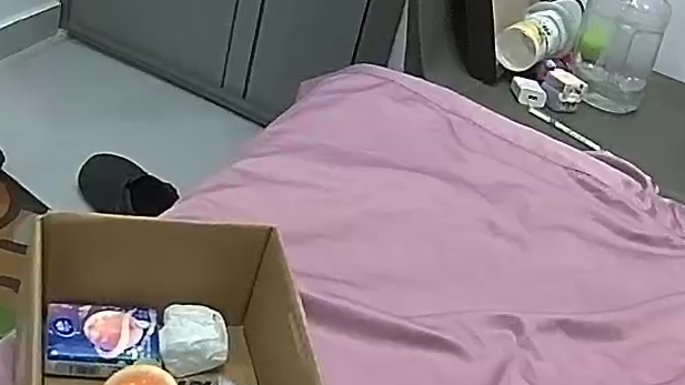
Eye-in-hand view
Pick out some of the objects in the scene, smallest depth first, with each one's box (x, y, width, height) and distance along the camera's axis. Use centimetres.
- blue snack box: [43, 303, 118, 75], 52.2 cm
- white plastic package: [160, 304, 70, 74], 53.5 cm

